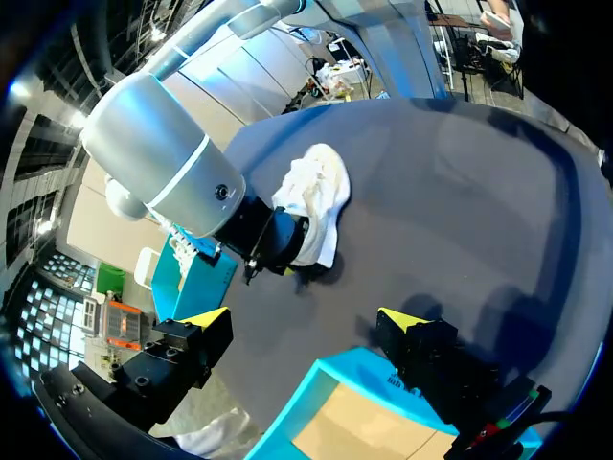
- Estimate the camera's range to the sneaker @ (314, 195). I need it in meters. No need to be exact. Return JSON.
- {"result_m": 0.36}
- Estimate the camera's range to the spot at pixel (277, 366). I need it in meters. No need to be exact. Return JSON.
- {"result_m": 0.37}
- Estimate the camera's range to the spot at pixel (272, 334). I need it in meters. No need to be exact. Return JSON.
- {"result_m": 0.41}
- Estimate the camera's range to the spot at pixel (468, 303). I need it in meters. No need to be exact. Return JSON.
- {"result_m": 0.23}
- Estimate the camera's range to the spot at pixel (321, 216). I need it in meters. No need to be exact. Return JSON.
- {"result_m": 0.36}
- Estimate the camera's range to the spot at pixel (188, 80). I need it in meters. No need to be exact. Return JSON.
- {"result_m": 1.39}
